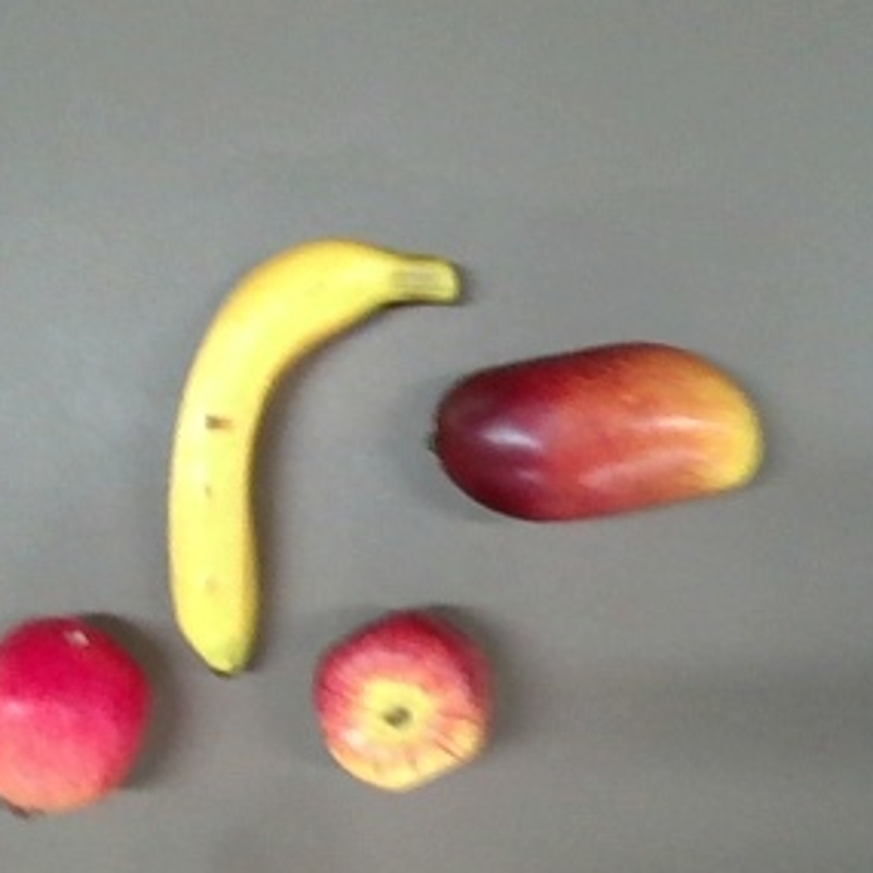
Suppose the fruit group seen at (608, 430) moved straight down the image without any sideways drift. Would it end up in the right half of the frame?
yes

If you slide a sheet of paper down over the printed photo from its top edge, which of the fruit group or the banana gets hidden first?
the banana

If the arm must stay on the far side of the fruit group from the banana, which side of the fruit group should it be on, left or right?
right

